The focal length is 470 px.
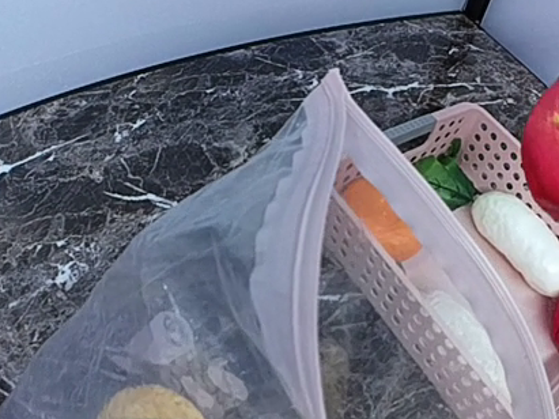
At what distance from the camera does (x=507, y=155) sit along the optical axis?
0.429m

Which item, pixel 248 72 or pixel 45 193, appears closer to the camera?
pixel 45 193

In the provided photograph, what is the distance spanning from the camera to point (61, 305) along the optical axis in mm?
369

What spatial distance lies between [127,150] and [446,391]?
38.6 centimetres

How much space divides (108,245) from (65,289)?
0.056 meters

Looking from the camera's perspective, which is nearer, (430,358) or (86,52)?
(430,358)

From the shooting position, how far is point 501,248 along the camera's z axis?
407 millimetres

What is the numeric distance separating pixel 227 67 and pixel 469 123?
30.4cm

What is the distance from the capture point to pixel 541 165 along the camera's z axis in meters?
0.174

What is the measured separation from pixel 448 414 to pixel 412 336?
0.075m

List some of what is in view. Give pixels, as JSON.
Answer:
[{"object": "zipper", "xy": [294, 280]}]

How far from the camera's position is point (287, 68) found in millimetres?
581

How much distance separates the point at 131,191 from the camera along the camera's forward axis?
0.446 metres

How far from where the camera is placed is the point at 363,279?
15.06 inches

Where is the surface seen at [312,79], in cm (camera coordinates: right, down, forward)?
(4.0, -16.4, 57.3)

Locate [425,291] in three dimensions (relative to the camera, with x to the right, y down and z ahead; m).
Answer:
(0.131, 0.074, 0.402)

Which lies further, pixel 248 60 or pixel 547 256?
pixel 248 60

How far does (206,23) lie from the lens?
1.905 ft
